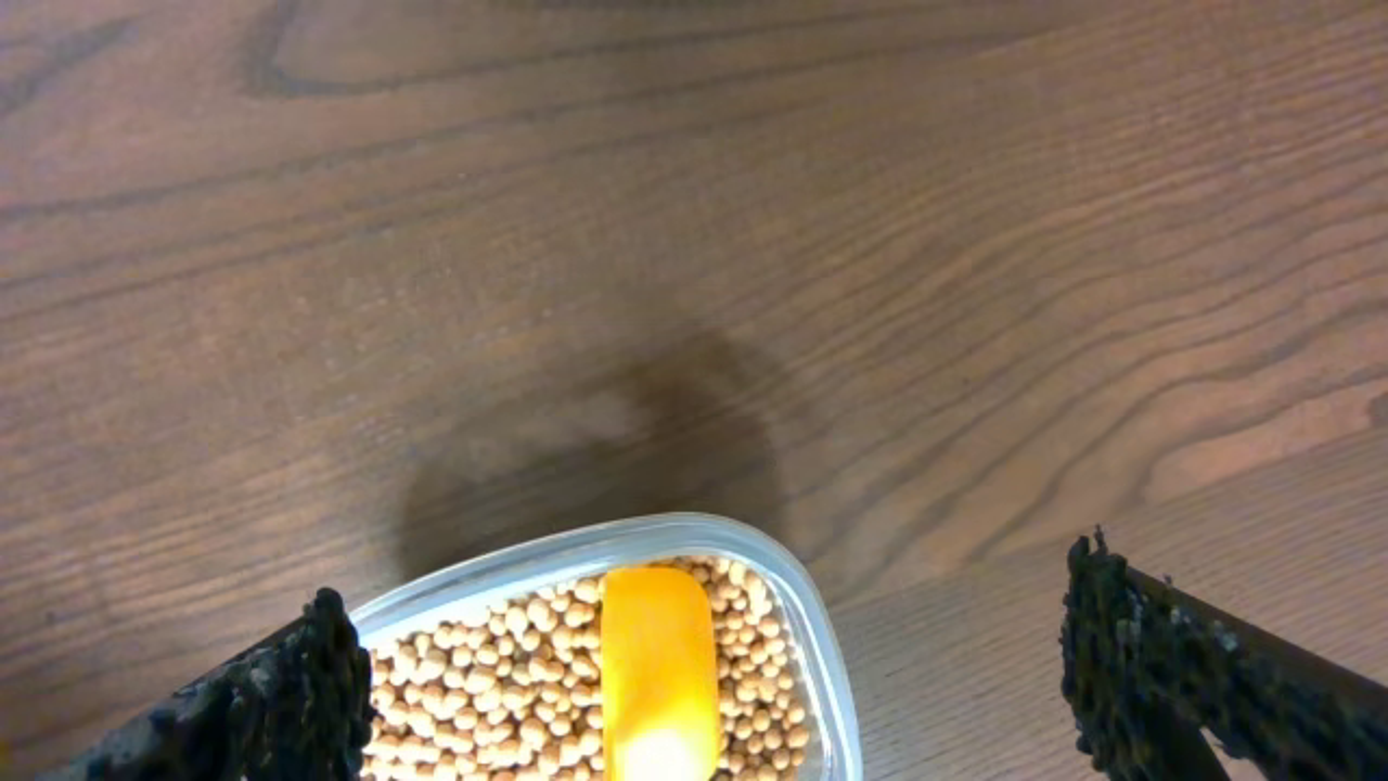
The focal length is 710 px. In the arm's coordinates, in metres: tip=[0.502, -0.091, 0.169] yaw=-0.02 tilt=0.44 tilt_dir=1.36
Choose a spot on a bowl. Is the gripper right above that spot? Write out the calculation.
Bowl: at (575, 554)
Spot straight below the gripper: (655, 507)
Offset right in the image ≈ -0.024 m
Offset up in the image ≈ -0.012 m
Image right, in the arm's axes = (cos(yaw), sin(yaw)) = (cos(-0.02), sin(-0.02)) = (1.000, -0.020)
Image up, in the arm's axes = (-sin(yaw), cos(yaw)) = (0.020, 1.000)
Move = offset right * image right + offset up * image up = -0.024 * (1.000, -0.020) + (-0.012) * (0.020, 1.000) = (-0.024, -0.012) m
Goal = tip + move = (0.502, -0.091) + (-0.024, -0.012) = (0.478, -0.103) m
Length of the move = sqrt((-0.024)^2 + (-0.012)^2) = 0.027 m
Lined up (within 0.02 m)? 0.027 >= 0.02, so no
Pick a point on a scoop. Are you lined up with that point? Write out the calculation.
Scoop: at (662, 725)
Spot straight below the gripper: (655, 507)
Offset right in the image ≈ 0.001 m
Offset up in the image ≈ -0.051 m
Image right, in the arm's axes = (cos(yaw), sin(yaw)) = (cos(-0.02), sin(-0.02)) = (1.000, -0.020)
Image up, in the arm's axes = (-sin(yaw), cos(yaw)) = (0.020, 1.000)
Move = offset right * image right + offset up * image up = 0.001 * (1.000, -0.020) + (-0.051) * (0.020, 1.000) = (0.000, -0.051) m
Goal = tip + move = (0.502, -0.091) + (0.000, -0.051) = (0.502, -0.142) m
Length of the move = sqrt(0.000^2 + (-0.051)^2) = 0.051 m
Lined up (within 0.02 m)? 0.051 >= 0.02, so no
